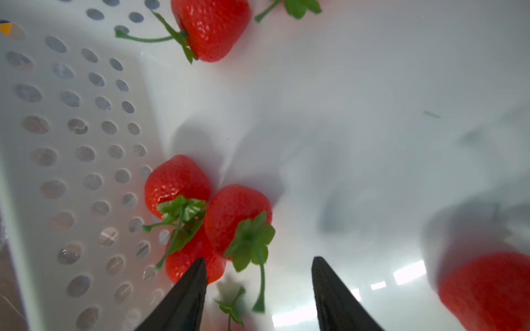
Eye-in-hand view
Prompt: Which horizontal and vertical shift centers the end effector on the strawberry near (240, 230)? A rough figure will do.
Response: Left 1 cm; up 2 cm.

